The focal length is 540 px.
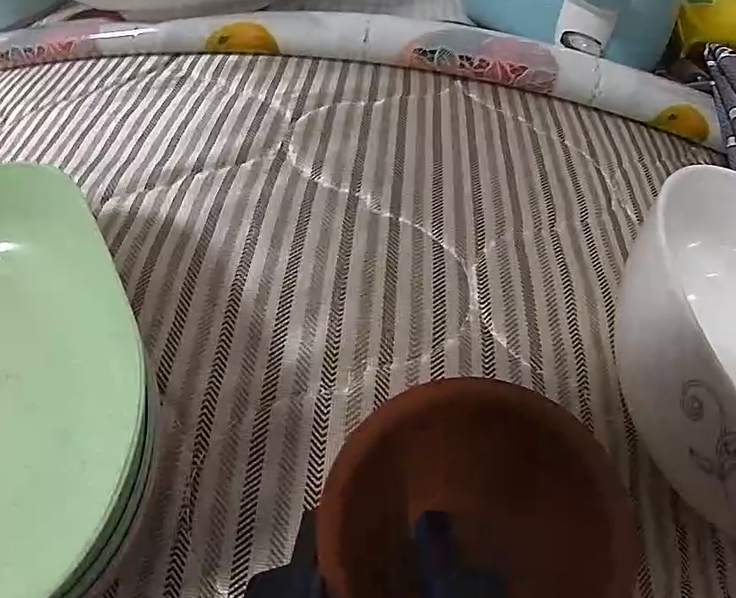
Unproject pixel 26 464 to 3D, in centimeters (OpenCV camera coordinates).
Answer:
(-8.7, 3.8, 11.1)

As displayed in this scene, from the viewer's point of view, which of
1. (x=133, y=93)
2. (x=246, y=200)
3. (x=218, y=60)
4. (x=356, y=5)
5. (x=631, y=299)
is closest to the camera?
(x=631, y=299)

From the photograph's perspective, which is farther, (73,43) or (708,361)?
(73,43)

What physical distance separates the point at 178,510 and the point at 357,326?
0.07 meters

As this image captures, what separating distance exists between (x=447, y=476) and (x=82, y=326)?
99 mm

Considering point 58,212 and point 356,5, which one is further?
point 356,5

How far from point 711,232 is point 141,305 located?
0.19m

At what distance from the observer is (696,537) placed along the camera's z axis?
131 mm

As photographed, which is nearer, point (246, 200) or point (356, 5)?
point (246, 200)

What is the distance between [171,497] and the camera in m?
0.12

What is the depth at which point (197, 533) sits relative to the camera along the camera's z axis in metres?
0.12

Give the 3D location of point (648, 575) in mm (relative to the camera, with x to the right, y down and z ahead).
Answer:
(80, 75, 122)

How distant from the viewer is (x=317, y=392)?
0.15 meters

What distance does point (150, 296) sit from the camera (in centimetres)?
16.2

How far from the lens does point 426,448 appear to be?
11.5 cm

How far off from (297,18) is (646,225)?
0.21m

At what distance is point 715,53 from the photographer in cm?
24.8

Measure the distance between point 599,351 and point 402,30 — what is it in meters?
0.19

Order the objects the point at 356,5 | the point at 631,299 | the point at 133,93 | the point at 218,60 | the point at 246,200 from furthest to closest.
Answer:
1. the point at 356,5
2. the point at 218,60
3. the point at 133,93
4. the point at 246,200
5. the point at 631,299

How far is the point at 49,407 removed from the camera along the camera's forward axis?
12.0 centimetres

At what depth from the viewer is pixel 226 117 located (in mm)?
228

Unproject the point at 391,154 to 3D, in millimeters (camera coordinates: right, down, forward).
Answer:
(10, -61, 221)

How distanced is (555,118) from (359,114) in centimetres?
10.5
